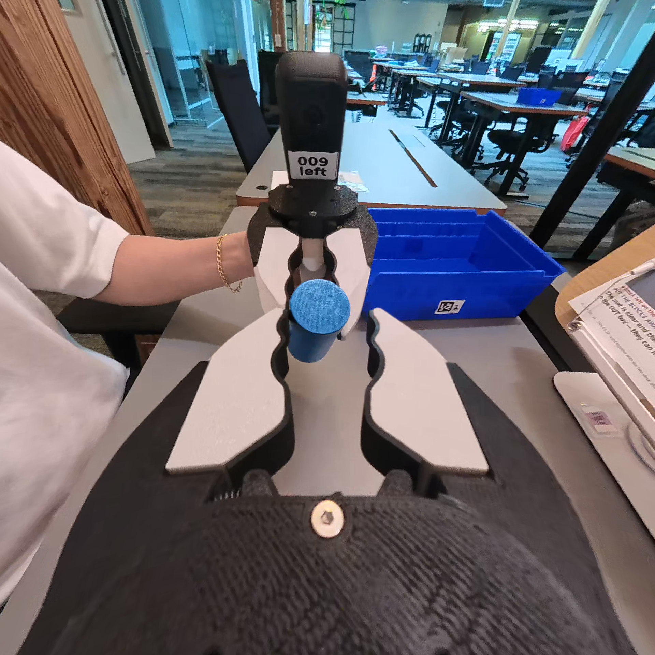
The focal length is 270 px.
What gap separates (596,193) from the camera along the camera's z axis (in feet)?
10.523

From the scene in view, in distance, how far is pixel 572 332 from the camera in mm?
306

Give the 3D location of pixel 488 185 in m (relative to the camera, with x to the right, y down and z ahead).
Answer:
(1.882, -1.662, 3.221)

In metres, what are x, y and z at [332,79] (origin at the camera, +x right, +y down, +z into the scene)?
(0.003, -0.147, 0.163)

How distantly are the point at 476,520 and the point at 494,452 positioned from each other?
20mm

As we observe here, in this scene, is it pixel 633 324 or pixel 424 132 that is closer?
pixel 633 324

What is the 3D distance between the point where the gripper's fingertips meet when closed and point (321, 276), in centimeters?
11.5

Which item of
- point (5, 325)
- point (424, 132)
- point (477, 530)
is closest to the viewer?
point (477, 530)

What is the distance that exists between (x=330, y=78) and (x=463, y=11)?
7.672 meters

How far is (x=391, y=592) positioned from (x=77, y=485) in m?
0.354

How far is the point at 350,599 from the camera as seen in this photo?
0.135 feet

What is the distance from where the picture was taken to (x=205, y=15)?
13.955 feet

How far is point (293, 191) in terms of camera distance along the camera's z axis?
228 millimetres

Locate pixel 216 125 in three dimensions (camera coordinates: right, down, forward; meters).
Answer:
(-1.861, -3.399, 4.621)

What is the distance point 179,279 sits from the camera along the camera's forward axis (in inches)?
14.19

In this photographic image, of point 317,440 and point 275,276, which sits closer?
point 275,276

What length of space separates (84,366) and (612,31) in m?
8.134

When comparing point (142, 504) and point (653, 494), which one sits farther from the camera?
point (653, 494)

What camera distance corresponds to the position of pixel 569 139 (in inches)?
171.49

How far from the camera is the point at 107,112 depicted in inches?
113.38

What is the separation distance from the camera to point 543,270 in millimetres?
392

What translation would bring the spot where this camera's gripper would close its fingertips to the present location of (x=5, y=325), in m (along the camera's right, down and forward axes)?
(-0.293, 0.006, 0.105)

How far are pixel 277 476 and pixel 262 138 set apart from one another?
50.82 inches

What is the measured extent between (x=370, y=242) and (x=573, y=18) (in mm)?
7922

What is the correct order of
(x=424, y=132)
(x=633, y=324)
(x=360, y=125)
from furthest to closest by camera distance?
1. (x=424, y=132)
2. (x=360, y=125)
3. (x=633, y=324)

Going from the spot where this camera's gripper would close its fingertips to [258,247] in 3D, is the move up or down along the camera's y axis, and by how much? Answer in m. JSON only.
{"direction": "up", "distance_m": 0.049}

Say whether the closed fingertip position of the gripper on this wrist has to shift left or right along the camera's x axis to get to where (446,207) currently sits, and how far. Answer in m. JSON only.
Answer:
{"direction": "right", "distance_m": 0.327}
